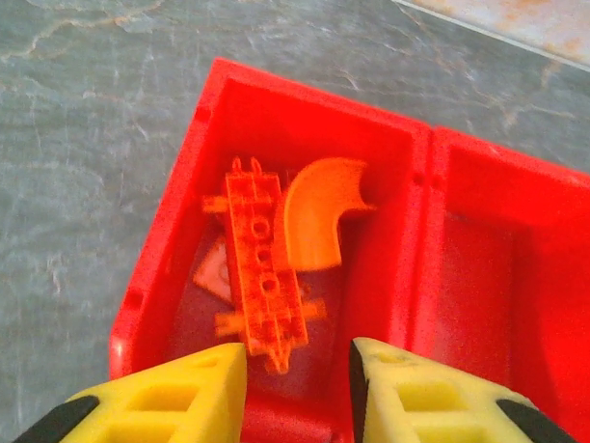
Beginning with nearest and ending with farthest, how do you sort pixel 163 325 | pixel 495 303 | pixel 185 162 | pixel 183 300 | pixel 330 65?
1. pixel 185 162
2. pixel 163 325
3. pixel 183 300
4. pixel 495 303
5. pixel 330 65

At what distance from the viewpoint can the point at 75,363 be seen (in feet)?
0.680

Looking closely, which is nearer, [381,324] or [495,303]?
[381,324]

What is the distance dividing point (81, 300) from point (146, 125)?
119 millimetres

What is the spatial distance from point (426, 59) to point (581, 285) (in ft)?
0.689

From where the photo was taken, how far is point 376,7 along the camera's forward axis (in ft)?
1.078

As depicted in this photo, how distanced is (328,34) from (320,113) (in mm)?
148

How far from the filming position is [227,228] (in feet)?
0.685

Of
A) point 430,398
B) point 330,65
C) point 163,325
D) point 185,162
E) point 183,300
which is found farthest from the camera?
point 330,65

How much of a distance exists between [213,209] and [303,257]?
5.5cm

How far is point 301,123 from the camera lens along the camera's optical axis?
205 millimetres

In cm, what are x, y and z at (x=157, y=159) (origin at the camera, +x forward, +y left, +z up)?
(25.0, 9.1, 4.1)

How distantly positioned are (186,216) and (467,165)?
0.155 meters

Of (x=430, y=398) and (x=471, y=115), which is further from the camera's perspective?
(x=471, y=115)

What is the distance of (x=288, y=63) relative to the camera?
293 millimetres

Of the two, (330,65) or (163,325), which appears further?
(330,65)

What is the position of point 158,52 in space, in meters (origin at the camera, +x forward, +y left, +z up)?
(0.274, 0.100, 0.123)

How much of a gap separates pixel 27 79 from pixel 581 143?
17.14 inches

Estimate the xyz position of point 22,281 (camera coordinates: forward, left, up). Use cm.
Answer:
(21.4, 15.6, -3.4)

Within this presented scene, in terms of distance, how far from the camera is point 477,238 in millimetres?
275

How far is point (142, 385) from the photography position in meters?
0.071

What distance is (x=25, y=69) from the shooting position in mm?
251

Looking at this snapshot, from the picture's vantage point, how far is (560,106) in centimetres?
33.5
